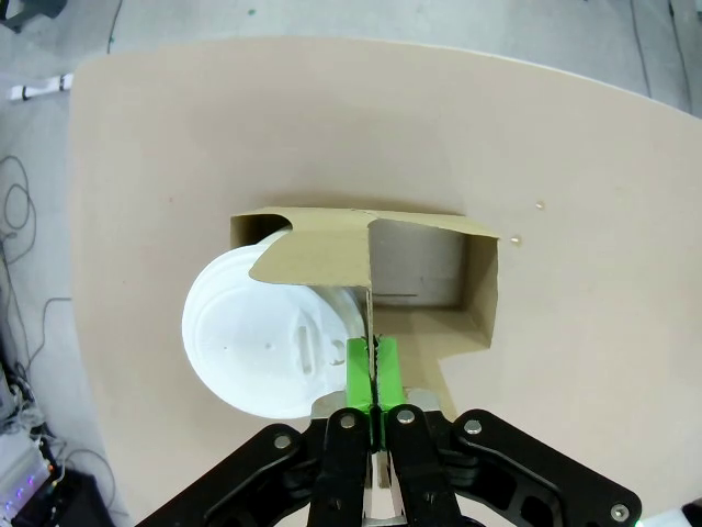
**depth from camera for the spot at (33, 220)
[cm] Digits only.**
121

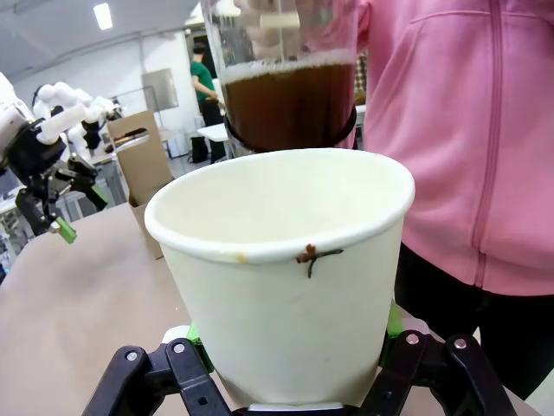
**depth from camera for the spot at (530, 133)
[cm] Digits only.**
17

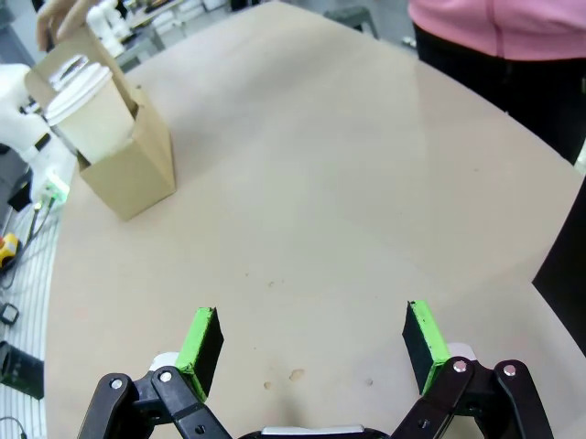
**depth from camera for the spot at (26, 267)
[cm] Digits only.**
68

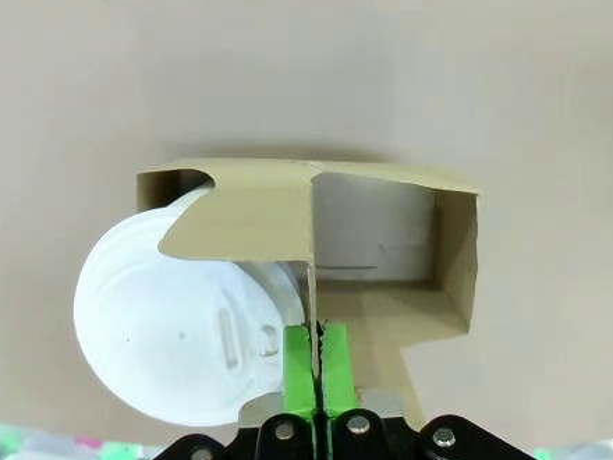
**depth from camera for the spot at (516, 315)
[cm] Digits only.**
47

